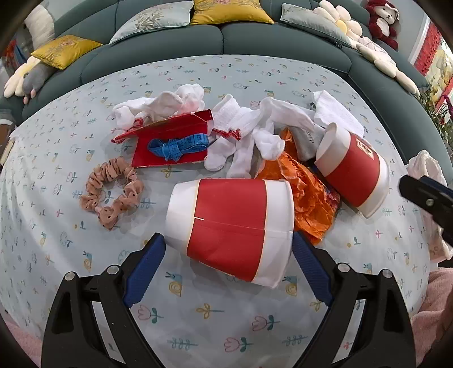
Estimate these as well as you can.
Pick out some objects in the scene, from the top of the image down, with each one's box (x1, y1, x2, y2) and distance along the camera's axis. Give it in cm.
- white sock: [113, 106, 135, 130], 15.2 cm
- red cardboard piece: [112, 109, 213, 168], 16.3 cm
- white sock: [253, 127, 285, 161], 14.3 cm
- orange crumpled wrapper: [257, 128, 340, 245], 13.9 cm
- blue ribbon bow: [148, 133, 209, 162], 15.6 cm
- white sock: [226, 134, 255, 178], 16.4 cm
- white sock: [204, 136, 236, 171], 17.1 cm
- brown scrunchie: [80, 156, 144, 230], 15.1 cm

